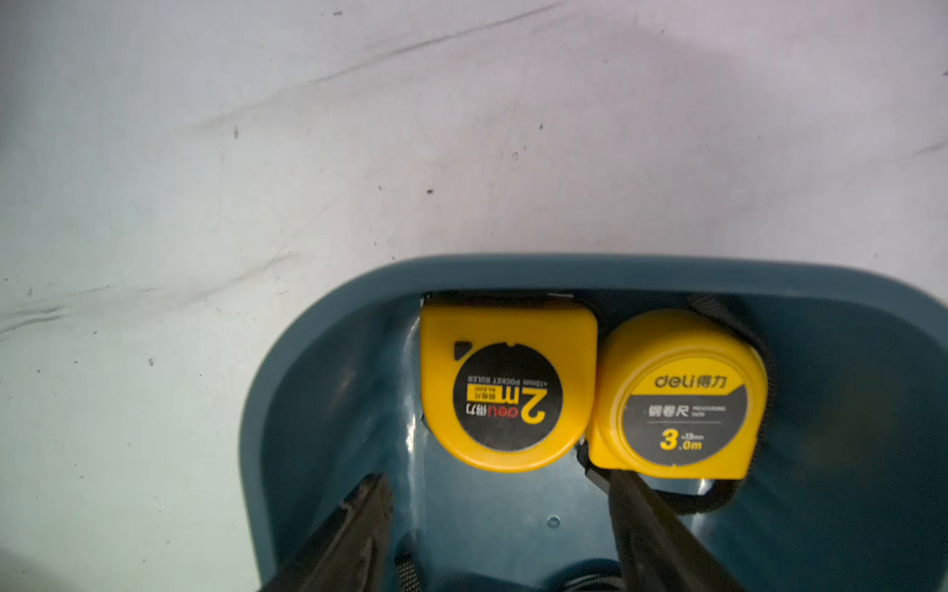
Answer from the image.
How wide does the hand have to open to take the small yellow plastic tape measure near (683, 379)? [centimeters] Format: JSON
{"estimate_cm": 5.3}
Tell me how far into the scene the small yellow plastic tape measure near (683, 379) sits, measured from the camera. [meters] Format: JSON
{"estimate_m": 0.103}
